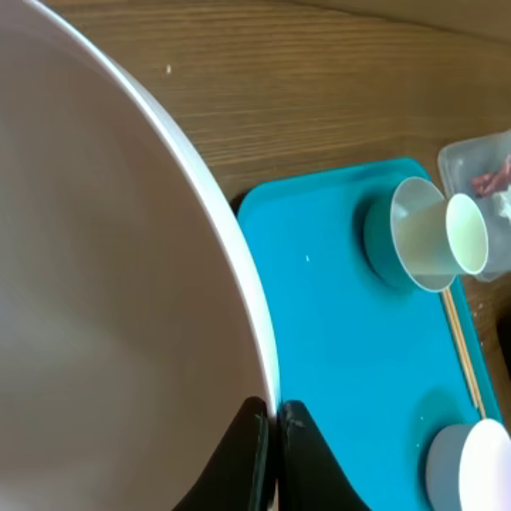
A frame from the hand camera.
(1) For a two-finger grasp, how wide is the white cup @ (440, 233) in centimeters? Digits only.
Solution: 9.1
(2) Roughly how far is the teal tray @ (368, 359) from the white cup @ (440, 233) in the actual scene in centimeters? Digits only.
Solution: 14.0
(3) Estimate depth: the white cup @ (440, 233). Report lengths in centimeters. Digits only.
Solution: 41.7
